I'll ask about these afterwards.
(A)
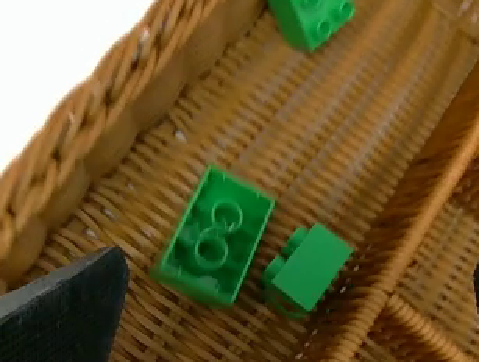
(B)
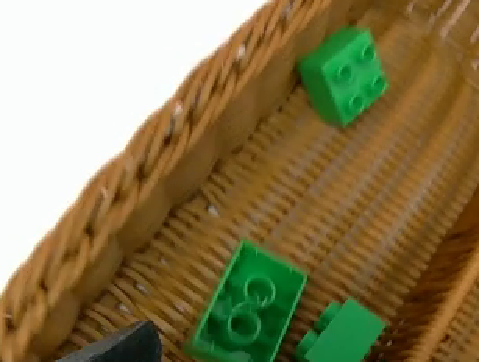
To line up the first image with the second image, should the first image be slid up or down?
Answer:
Down
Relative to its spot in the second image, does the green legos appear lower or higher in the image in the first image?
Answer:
Higher
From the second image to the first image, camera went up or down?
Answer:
Down
